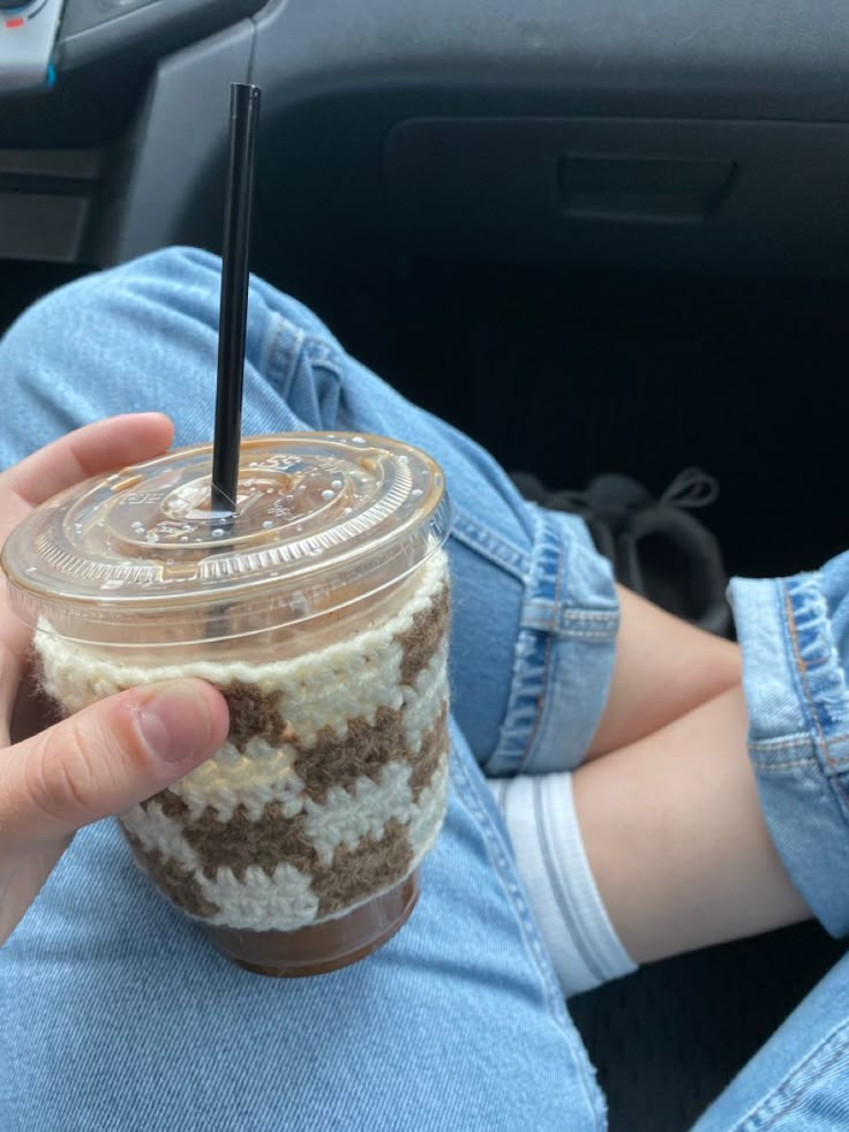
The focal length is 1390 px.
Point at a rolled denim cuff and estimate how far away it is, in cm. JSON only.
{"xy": [560, 652], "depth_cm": 52.6}
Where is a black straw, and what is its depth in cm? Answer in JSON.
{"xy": [235, 294], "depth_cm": 32.7}
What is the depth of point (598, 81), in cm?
61.7
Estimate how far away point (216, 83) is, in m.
0.670
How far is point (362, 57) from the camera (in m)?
0.651
